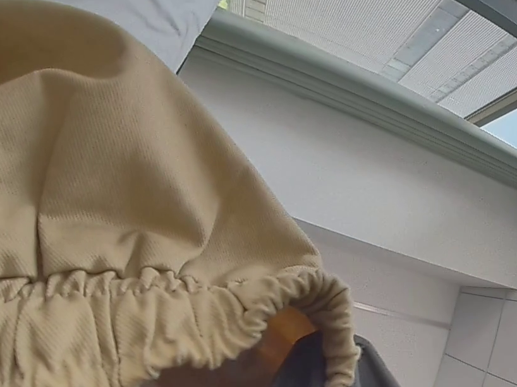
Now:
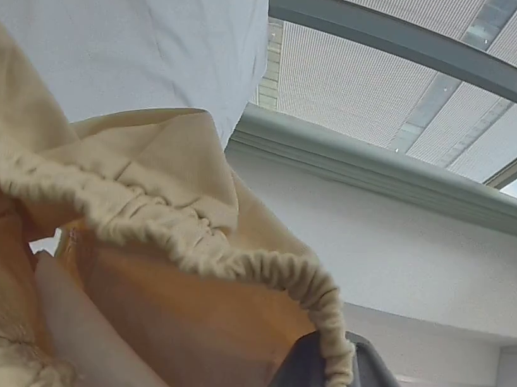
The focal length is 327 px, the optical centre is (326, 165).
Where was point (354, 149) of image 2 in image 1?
[332, 65]
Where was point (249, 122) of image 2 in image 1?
[219, 28]
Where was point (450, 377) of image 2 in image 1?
[409, 310]
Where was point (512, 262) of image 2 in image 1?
[482, 203]
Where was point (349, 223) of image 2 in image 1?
[320, 144]
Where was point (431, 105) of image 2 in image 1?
[418, 26]
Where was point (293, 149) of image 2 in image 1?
[268, 61]
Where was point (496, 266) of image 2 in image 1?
[466, 205]
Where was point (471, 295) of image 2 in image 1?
[437, 230]
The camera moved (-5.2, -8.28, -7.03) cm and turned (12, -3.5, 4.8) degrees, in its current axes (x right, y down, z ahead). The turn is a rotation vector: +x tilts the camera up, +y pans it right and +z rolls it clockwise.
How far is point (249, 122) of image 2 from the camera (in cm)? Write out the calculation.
Match in image 1: (219, 28)
Lens distortion: too large to triangulate
Estimated depth ≈ 184.2 cm
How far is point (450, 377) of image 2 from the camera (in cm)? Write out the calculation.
Match in image 1: (409, 310)
Lens distortion: too large to triangulate
Estimated depth ≈ 241.8 cm
